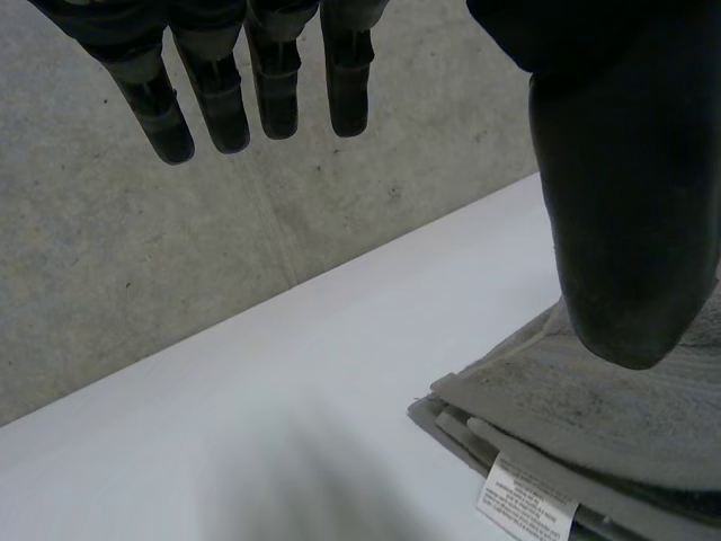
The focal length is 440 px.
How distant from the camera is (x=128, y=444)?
397mm

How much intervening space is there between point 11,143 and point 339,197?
16.34 inches

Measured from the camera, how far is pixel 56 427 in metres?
0.478

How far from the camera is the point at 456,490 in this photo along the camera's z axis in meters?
0.245

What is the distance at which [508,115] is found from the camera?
2.707ft

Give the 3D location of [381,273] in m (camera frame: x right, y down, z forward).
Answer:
(0.027, -0.001, 0.609)

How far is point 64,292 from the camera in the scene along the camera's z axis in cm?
54.6

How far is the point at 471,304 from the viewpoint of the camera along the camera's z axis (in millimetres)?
440

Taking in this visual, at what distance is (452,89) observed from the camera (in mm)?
759

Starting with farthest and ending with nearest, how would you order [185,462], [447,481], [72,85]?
[72,85] > [185,462] > [447,481]

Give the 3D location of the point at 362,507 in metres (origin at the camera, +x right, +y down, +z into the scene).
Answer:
(0.000, 0.136, 0.256)

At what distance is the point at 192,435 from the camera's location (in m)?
0.381

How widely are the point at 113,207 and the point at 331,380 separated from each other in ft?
1.231

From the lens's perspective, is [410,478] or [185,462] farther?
[185,462]

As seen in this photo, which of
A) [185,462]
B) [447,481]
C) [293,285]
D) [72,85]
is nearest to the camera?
[447,481]

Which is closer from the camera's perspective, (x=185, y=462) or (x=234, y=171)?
(x=185, y=462)

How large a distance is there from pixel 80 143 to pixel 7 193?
98 millimetres

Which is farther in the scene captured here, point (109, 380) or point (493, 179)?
point (493, 179)

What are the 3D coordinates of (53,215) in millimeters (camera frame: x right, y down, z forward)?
(-372, -71, 529)

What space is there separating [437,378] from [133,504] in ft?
0.796

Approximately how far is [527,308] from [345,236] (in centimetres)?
37.1

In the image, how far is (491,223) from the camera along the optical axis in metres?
0.651

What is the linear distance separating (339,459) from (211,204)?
1.402 ft
